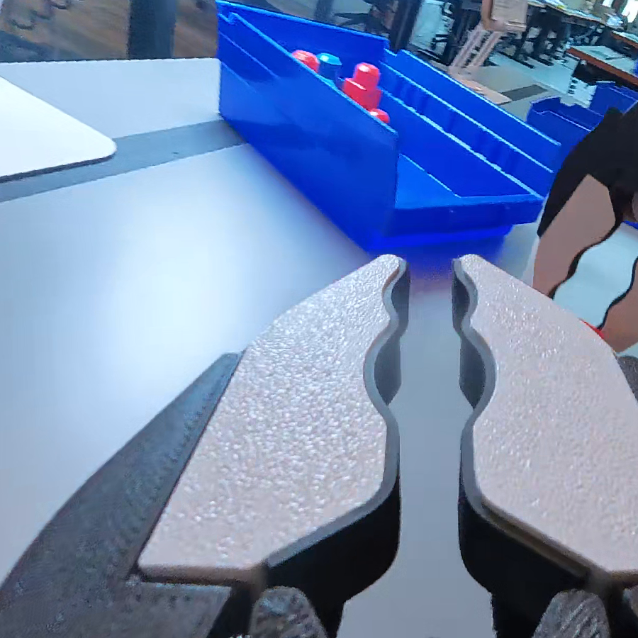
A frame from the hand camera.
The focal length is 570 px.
further back: the spot at (195, 66) or the blue bin near (341, 151): spot at (195, 66)
the spot at (415, 558) vs the spot at (227, 370) nearer: spot at (227, 370)
distance from camera to the spot at (206, 302) (inches): 14
the spot at (404, 424) camera distance (inches): 12
depth at the spot at (506, 306) (inches): 4
depth reading for the spot at (454, 508) (inches): 11
the spot at (506, 306) to the blue bin near (341, 151) straight line (inches): 14
